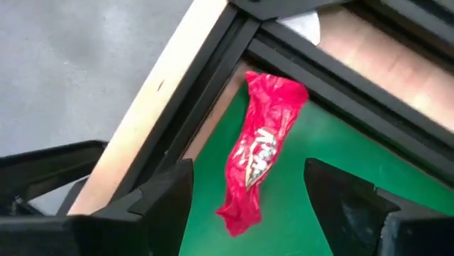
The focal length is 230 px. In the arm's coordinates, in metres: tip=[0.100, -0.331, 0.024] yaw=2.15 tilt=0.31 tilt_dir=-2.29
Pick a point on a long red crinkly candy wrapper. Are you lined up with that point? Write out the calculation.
Long red crinkly candy wrapper: at (279, 95)
Spot straight below the gripper: (253, 163)
Gap right in the image ~ 0.014 m
Gap up in the image ~ 0.035 m
Image right, in the arm's axes = (cos(yaw), sin(yaw)) = (cos(2.15), sin(2.15)) = (-0.547, 0.837)
Image up, in the arm's axes = (-sin(yaw), cos(yaw)) = (-0.837, -0.547)
Move = gap right * image right + gap up * image up = 0.014 * (-0.547, 0.837) + 0.035 * (-0.837, -0.547) = (-0.037, -0.007) m
Target = tip + move = (0.100, -0.331) + (-0.037, -0.007) = (0.063, -0.338) m
Distance to move = sqrt((-0.037)**2 + (-0.007)**2) = 0.038 m
Lined up (within 0.02 m)? 0.038 >= 0.02, so no
